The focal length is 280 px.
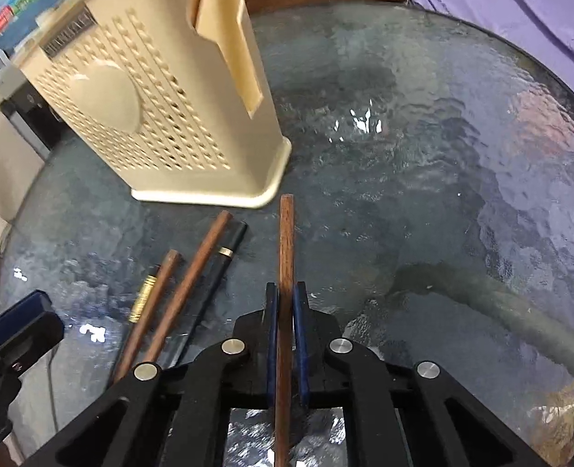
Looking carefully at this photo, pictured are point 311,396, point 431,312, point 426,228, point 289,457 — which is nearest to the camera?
point 311,396

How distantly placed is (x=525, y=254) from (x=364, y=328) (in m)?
0.103

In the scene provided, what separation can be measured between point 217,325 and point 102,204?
0.182m

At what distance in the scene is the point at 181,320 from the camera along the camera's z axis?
0.152 m

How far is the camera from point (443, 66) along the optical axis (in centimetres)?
21.8

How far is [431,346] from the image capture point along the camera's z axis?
0.375ft

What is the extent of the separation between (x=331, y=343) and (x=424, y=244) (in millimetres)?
89

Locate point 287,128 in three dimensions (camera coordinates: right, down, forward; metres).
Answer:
(0.001, -0.082, 0.215)

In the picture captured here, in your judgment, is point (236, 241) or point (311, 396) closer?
point (311, 396)

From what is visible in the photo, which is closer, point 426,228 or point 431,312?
point 431,312

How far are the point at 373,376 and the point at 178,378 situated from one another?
5.3 centimetres

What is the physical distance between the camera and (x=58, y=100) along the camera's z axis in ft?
0.394

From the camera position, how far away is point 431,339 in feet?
0.380

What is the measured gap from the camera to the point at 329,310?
137 millimetres

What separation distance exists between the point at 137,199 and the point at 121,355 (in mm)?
131

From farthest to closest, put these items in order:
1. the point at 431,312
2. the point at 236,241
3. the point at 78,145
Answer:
the point at 78,145 > the point at 236,241 > the point at 431,312

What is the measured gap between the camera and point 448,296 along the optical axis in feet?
0.405

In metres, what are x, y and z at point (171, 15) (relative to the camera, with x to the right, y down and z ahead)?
(-0.042, -0.078, 0.074)

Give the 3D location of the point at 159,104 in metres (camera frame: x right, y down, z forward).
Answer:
(-0.061, -0.061, 0.116)

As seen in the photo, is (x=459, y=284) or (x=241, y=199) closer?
(x=459, y=284)

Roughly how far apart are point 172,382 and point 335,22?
1.465 ft

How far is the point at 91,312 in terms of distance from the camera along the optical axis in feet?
0.561

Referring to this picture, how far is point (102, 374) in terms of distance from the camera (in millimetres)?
143
